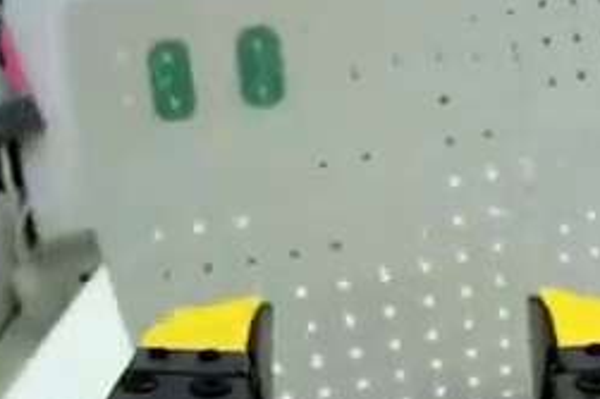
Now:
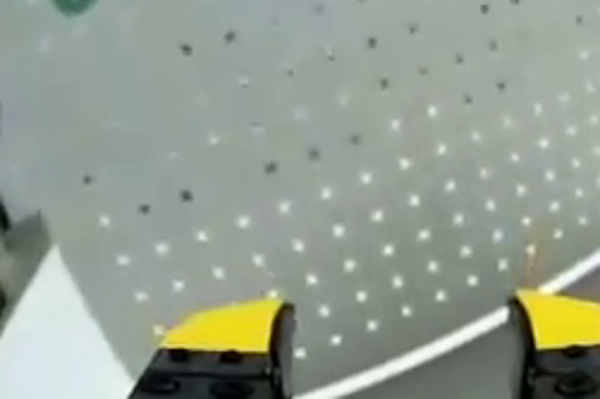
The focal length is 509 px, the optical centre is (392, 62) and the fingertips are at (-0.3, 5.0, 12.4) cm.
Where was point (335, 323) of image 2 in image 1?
out of view
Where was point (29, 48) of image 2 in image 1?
[122, 145]
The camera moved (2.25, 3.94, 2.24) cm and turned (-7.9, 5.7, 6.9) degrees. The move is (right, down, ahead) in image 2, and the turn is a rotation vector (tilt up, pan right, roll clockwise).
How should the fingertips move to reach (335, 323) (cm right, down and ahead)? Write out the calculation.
Same point in image 1: out of view, so can't triangulate
Depth ~ 29.9 cm
Right of the camera ~ -3.7 cm
Down from the camera ~ 17.0 cm
Offset = (right, down, depth) - fingertips = (-3.7, 17.0, 29.9) - (-0.3, 5.0, 12.4) = (-3.4, 12.0, 17.5) cm
Between the fingers? no
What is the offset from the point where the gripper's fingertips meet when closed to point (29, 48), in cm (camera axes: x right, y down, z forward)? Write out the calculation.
Same point in image 1: (122, 145)
Lens distortion: too large to triangulate
Depth ~ 22.3 cm
Right of the camera ~ -19.5 cm
Down from the camera ~ -0.7 cm
Offset = (right, down, depth) - fingertips = (-19.5, -0.7, 22.3) - (-0.3, 5.0, 12.4) = (-19.2, -5.7, 9.9) cm
Between the fingers? no
